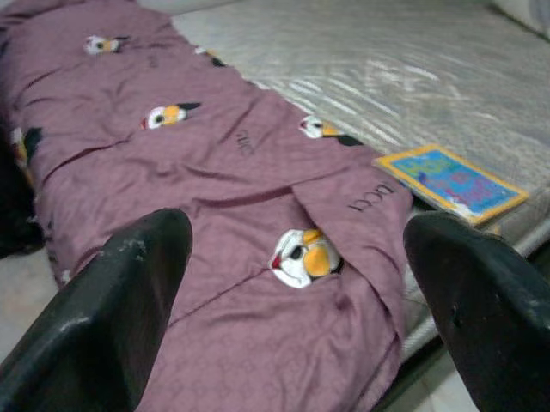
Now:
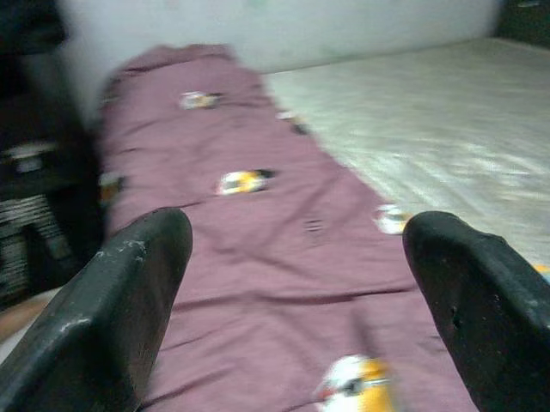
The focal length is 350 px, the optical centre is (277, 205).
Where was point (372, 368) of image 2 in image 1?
[311, 235]
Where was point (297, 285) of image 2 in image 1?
[238, 189]
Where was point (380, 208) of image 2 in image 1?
[302, 119]
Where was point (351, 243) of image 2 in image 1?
[281, 150]
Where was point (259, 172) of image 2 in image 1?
[182, 104]
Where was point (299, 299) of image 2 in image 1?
[241, 199]
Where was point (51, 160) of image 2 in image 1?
out of view
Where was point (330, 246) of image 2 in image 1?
[262, 155]
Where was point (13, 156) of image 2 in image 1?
out of view
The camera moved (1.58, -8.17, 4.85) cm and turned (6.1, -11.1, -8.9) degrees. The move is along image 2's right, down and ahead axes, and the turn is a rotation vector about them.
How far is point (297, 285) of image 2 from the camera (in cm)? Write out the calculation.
In image 1: (238, 189)
Lens distortion: small
Corrected for the turn = (238, 189) rotated by (-6.1, 11.1, 8.9) degrees = (306, 226)
Shift in y = 226 - 285 = -59 px
Pixels from centre = 226 - 205 = 21 px
Depth = (focal length · move down - pixels from centre · move ahead) / shift = (350 · (-8.17) - 21 · 4.85) / (-59) = (-2859.5 - 101.85) / (-59) = -2961.35 / (-59) = 50.2 cm
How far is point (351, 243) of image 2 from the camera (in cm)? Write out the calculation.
In image 1: (281, 150)
Lens distortion: small
Corrected for the turn = (281, 150) rotated by (-6.1, 11.1, 8.9) degrees = (355, 193)
Shift in y = 193 - 243 = -50 px
Pixels from centre = 193 - 205 = -12 px
Depth = (focal length · move down - pixels from centre · move ahead) / shift = (350 · (-8.17) - (-12) · 4.85) / (-50) = (-2859.5 - (-58.2)) / (-50) = -2801.3 / (-50) = 56.0 cm
